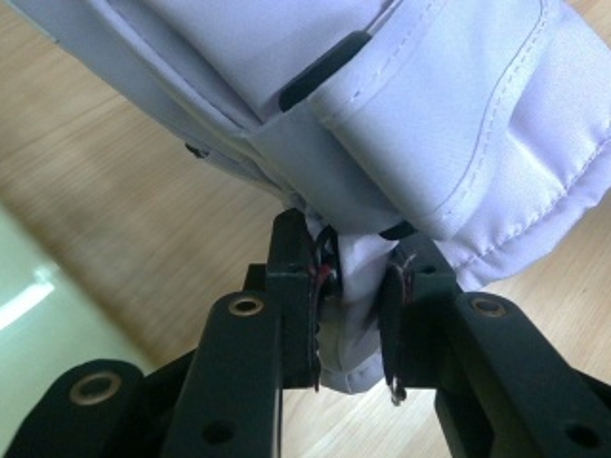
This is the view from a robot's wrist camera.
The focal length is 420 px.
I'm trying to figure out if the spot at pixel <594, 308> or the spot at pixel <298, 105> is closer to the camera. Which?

the spot at pixel <298, 105>

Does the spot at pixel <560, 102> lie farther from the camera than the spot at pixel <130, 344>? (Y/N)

N

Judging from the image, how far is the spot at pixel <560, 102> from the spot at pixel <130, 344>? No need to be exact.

8 inches

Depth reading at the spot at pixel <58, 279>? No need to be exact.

8 inches

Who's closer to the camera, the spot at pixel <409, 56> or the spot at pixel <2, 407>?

the spot at pixel <409, 56>

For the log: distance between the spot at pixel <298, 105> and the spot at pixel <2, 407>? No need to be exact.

8 inches

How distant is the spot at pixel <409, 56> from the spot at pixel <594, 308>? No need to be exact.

11 inches

